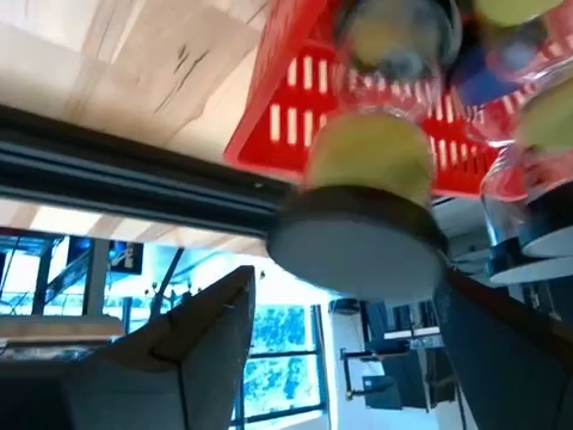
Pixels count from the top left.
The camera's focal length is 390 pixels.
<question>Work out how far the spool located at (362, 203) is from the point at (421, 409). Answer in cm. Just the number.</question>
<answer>392.1</answer>
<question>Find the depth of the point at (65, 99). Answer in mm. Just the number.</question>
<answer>190</answer>
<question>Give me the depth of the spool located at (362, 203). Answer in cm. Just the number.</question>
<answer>9.1</answer>
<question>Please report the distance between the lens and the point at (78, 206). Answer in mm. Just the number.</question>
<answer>266</answer>
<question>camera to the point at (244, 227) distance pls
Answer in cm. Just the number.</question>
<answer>33.5</answer>
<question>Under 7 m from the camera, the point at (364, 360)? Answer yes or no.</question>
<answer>Yes.</answer>
